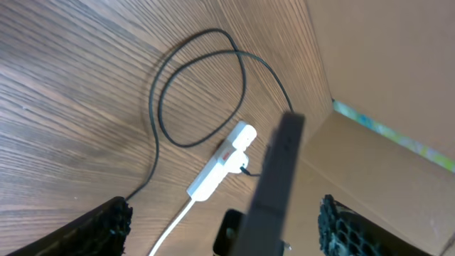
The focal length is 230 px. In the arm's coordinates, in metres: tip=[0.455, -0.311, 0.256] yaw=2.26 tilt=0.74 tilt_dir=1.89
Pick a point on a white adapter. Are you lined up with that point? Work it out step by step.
White adapter: at (229, 158)
Going straight down, the gripper lands at: (71, 38)
Gap right in the image ≈ 0.179 m
Gap up in the image ≈ -0.265 m
Image right, in the arm's axes = (cos(yaw), sin(yaw)) = (cos(2.26), sin(2.26)) = (-0.636, 0.772)
Image up, in the arm's axes = (-sin(yaw), cos(yaw)) = (-0.772, -0.636)
Move = gap right × image right + gap up × image up = 0.179 × (-0.636, 0.772) + (-0.265) × (-0.772, -0.636) = (0.091, 0.307) m
Goal = tip + move = (0.455, -0.311) + (0.091, 0.307) = (0.546, -0.004) m
Length of the move = √(0.091² + 0.307²) = 0.320 m
Lined up (within 0.02 m)? 0.320 ≥ 0.02, so no
